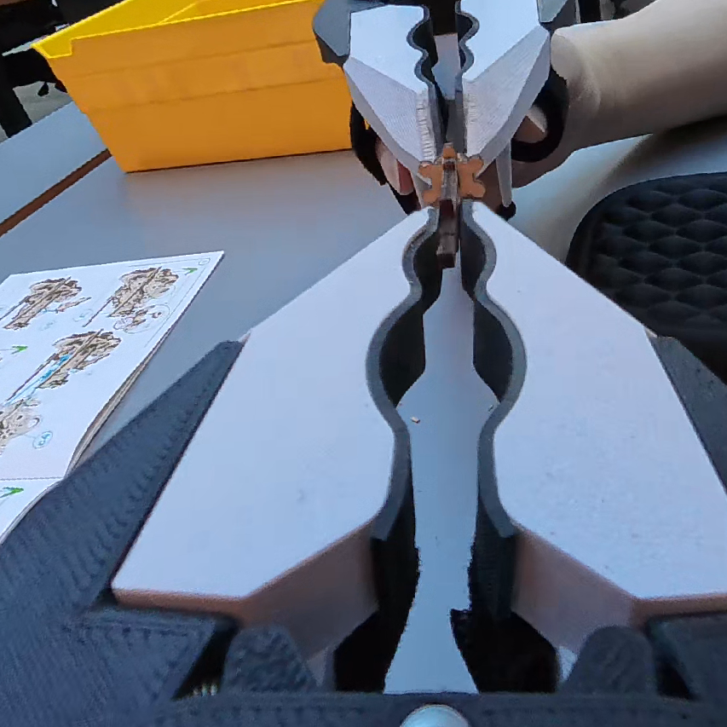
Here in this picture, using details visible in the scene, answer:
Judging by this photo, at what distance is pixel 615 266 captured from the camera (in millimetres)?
254

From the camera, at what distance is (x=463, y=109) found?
0.16 metres

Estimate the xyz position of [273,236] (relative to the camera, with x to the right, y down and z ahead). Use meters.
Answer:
(-0.049, -0.075, 0.393)

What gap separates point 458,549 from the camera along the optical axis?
0.21 metres

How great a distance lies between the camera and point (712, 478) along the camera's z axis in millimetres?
73

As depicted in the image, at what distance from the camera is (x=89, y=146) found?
61.5 cm

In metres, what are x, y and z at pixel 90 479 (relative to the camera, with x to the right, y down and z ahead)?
(-0.029, 0.012, 0.083)

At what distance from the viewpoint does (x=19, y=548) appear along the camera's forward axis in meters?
0.08

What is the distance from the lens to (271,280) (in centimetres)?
35.3

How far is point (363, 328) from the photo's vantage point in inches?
3.89

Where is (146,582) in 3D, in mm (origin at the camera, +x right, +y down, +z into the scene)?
(-20, 20, 73)

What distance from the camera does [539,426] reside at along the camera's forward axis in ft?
0.27
